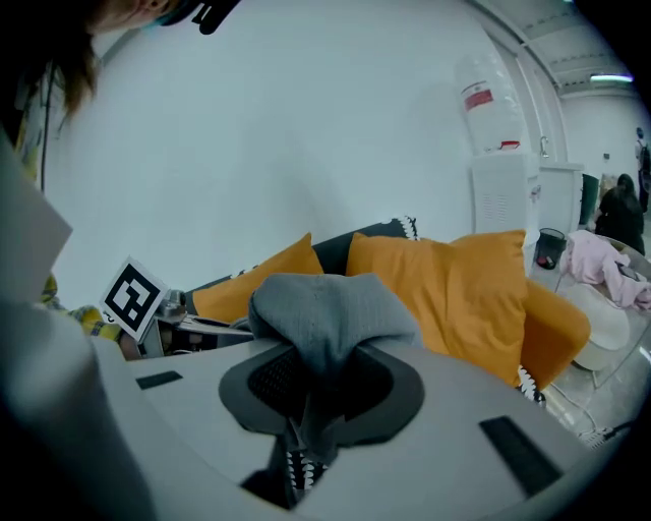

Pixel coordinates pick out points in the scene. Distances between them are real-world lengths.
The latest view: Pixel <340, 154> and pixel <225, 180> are 17 in apart.
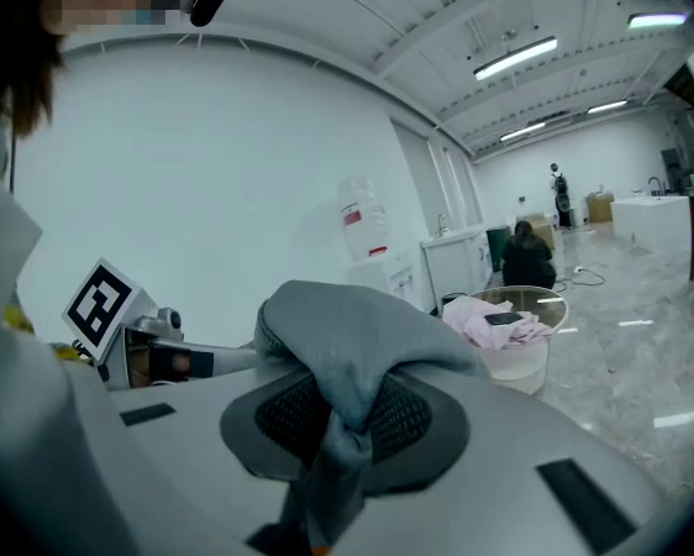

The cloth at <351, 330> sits 4 in from the camera.
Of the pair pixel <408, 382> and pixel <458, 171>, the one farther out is pixel <458, 171>.
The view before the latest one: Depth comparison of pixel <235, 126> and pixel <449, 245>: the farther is pixel <235, 126>.
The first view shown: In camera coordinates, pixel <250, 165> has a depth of 19 in.
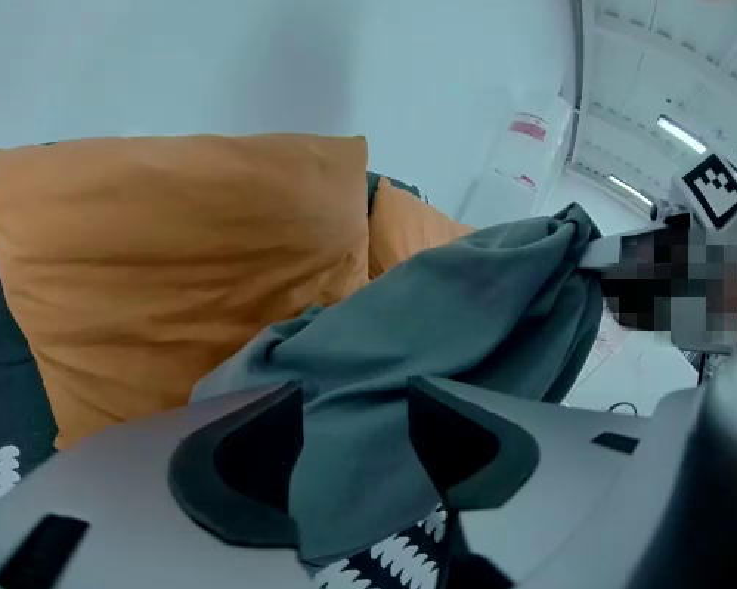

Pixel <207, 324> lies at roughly 7 in from the camera.
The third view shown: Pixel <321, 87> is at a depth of 12 in.
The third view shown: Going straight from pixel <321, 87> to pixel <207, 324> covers 17 in.
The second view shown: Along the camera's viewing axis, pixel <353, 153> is 50 in out.
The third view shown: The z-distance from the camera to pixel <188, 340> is 7 in.
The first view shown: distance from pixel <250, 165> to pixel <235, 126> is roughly 7 in
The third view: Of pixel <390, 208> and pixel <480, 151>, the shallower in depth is pixel <390, 208>.
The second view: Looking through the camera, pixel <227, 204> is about 30 in away.
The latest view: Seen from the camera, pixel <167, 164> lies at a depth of 5 in.
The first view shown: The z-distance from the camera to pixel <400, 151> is 20 in.
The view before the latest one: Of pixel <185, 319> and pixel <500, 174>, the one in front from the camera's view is pixel <185, 319>.
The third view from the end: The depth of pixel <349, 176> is 21 in.
